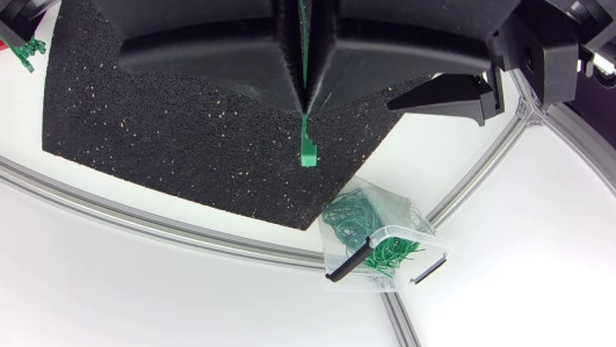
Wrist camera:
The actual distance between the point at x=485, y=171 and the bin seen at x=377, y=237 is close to 17.3 inches.
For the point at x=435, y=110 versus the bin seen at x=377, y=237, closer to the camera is the point at x=435, y=110.
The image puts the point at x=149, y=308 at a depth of 14.8 inches.
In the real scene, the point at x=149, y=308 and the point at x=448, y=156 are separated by 28.5 inches, point to point.
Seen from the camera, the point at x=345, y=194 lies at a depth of 21.3 inches.
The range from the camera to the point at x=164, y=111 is 13.7 inches.
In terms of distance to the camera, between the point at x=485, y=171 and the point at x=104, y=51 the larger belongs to the point at x=485, y=171.
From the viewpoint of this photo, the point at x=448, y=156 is 22.6 inches away.
